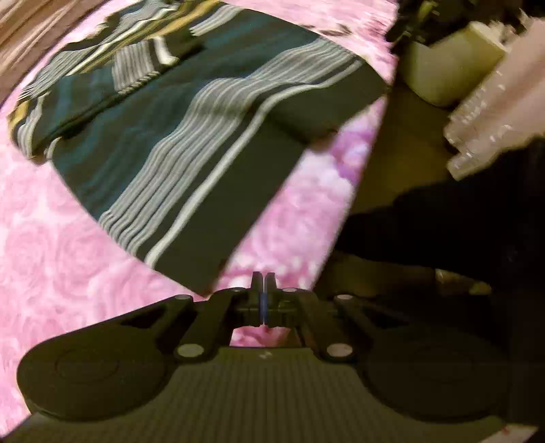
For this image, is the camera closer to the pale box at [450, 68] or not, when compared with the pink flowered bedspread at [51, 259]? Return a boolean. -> False
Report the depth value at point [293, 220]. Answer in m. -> About 0.270 m.
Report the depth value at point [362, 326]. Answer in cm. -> About 7.2 cm.
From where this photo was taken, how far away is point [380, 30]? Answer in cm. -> About 38.7 cm.
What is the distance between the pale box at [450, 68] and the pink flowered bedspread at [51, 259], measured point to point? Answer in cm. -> About 141.0 cm.
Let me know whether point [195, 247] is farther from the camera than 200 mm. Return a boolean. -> True
